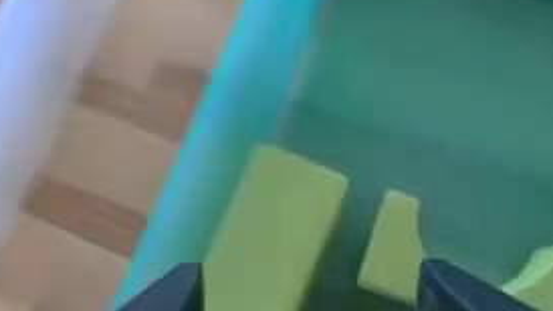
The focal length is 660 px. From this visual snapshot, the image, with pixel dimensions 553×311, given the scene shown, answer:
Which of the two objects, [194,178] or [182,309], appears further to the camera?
[194,178]

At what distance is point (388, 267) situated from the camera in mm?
187

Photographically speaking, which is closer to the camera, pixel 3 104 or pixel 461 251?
pixel 3 104

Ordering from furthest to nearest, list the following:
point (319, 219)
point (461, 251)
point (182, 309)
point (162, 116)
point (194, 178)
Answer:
point (162, 116), point (461, 251), point (319, 219), point (194, 178), point (182, 309)

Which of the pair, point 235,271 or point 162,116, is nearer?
point 235,271

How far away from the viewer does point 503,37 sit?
23.0 cm

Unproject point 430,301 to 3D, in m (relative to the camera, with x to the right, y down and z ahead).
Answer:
(0.023, 0.022, 0.099)

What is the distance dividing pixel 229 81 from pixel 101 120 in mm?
87

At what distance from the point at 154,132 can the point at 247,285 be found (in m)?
0.075

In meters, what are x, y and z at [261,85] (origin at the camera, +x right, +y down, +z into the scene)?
(-0.005, -0.021, 0.201)

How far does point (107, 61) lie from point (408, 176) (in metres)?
0.118

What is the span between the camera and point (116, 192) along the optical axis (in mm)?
234

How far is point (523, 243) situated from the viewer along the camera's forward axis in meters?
0.214

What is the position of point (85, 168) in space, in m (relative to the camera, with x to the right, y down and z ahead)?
(-0.070, 0.005, 0.237)

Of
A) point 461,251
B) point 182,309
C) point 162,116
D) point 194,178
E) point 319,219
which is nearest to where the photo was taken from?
point 182,309

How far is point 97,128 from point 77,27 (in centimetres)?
3.8

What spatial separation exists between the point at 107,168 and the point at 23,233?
39mm

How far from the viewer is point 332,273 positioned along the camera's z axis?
0.716ft

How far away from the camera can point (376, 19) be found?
237 millimetres

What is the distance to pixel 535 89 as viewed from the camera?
22.5 centimetres

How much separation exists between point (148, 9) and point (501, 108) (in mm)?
133

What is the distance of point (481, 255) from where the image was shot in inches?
8.46

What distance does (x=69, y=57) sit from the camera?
22.8 cm
